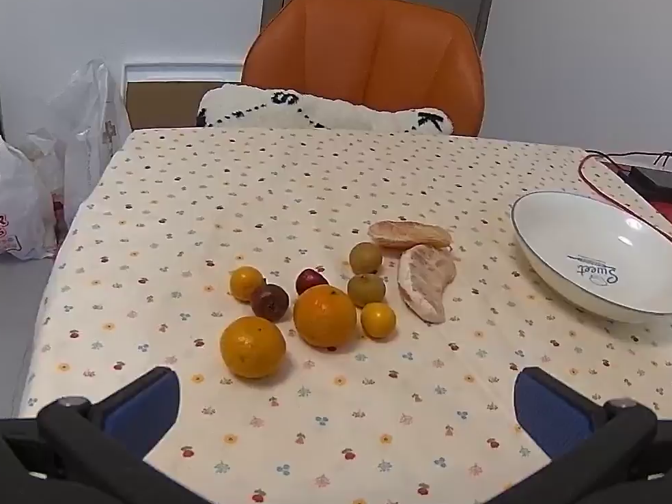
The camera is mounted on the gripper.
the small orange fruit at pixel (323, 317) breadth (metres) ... 0.041
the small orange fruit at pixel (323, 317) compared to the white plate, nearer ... small orange fruit
